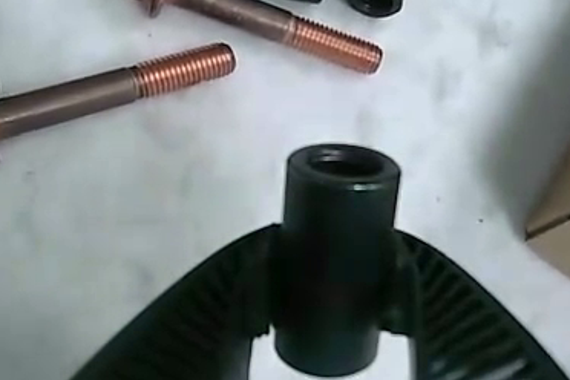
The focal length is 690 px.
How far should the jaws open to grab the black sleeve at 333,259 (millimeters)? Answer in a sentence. It's about 24 mm across.
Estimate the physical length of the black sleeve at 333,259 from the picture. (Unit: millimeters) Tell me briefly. Around 42 mm long.
